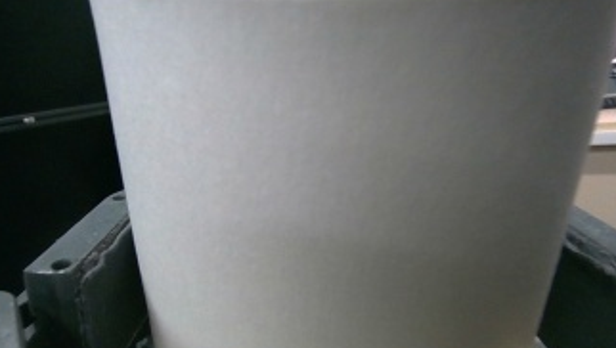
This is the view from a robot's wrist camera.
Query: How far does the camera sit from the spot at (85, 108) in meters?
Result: I'd say 1.24 metres.
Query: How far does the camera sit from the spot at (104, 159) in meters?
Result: I'd say 1.30 metres.
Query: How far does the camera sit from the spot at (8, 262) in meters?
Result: I'd say 1.13 metres.
